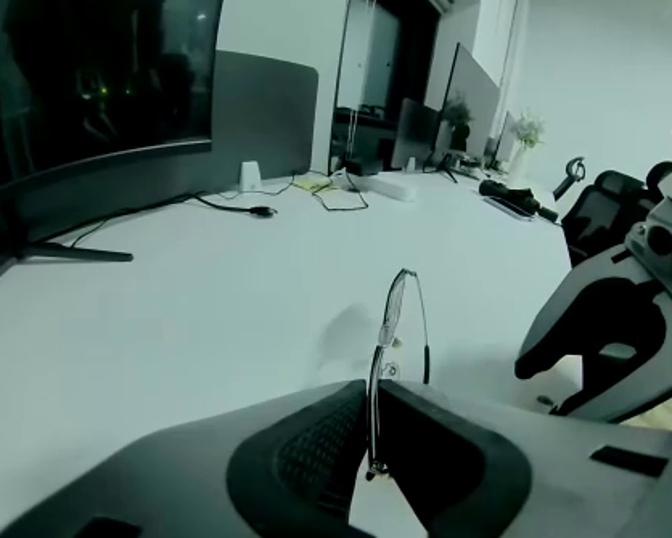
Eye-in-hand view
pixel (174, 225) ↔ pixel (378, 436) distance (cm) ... 39.2
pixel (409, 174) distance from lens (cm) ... 84.3
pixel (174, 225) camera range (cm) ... 34.6
